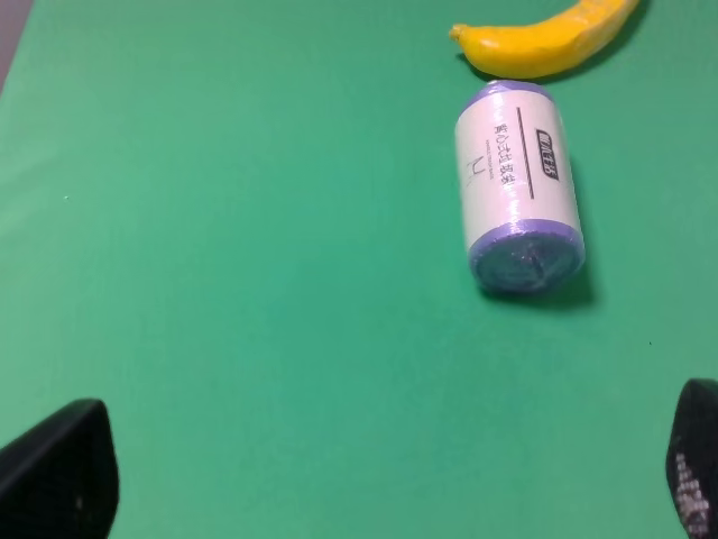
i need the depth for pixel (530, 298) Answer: 40.5 centimeters.
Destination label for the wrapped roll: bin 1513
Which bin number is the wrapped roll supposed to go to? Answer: Bin 1513
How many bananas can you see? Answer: One
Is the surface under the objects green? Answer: Yes, the surface is green.
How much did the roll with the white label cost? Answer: The photo doesn't show a price, so I can't tell what it cost.
